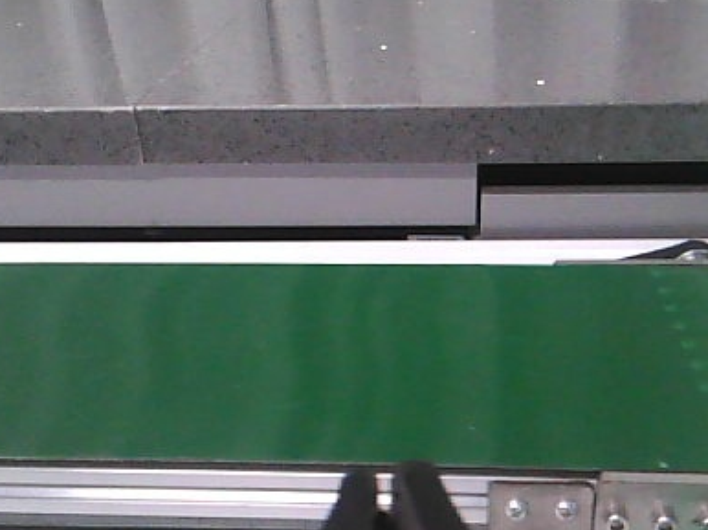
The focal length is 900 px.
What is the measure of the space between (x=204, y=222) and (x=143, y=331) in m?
0.26

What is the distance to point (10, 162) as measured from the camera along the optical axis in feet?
2.02

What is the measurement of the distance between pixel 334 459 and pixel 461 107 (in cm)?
32.6

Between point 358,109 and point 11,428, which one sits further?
point 358,109

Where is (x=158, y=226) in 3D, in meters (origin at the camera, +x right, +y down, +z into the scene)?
(-0.138, -0.027, 0.644)

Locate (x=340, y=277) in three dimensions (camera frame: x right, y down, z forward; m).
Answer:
(-0.006, 0.006, 0.424)

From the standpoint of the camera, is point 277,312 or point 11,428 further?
point 277,312

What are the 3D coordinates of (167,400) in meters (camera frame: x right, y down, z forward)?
(-0.070, 0.051, 0.339)

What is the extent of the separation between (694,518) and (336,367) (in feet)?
0.46

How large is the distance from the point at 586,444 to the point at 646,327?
88mm

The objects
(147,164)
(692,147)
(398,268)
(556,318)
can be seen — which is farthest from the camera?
(147,164)

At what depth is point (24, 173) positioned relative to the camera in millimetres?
630

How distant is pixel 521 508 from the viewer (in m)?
0.29

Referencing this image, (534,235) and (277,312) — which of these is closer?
(277,312)

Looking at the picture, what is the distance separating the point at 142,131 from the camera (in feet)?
1.97

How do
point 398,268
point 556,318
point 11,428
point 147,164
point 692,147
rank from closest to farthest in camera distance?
point 11,428 < point 556,318 < point 398,268 < point 692,147 < point 147,164

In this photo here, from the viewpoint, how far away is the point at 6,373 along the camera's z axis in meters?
0.36

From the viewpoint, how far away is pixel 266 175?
61.8 centimetres

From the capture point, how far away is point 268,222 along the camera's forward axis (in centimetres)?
63.8

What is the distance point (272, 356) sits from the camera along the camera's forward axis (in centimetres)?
36.4

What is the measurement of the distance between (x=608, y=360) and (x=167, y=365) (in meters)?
0.17

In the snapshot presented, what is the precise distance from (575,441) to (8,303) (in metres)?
0.26

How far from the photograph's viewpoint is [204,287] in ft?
1.38
